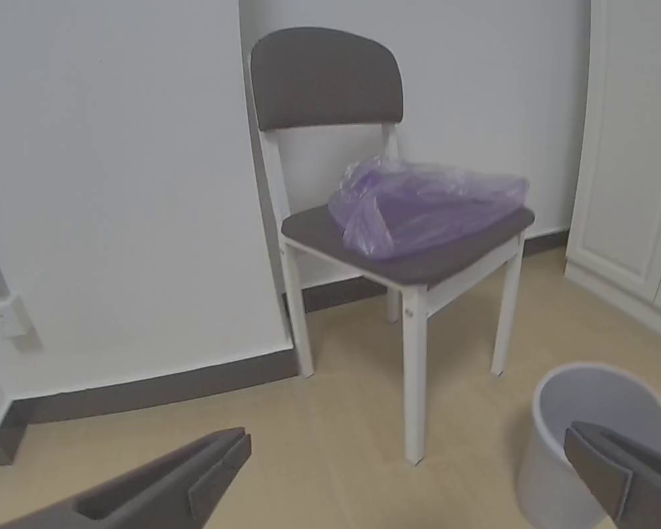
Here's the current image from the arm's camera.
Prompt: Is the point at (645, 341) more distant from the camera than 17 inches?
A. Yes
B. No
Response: A

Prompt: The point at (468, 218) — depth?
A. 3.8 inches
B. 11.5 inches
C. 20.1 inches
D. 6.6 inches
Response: C

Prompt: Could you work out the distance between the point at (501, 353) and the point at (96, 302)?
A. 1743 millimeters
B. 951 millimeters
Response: B

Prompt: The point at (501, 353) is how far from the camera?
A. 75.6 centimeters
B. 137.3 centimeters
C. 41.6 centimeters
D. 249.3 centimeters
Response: A

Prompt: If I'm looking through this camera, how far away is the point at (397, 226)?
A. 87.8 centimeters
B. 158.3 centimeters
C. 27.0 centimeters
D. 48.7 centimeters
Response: D

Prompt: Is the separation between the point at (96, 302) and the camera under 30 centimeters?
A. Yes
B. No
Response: B

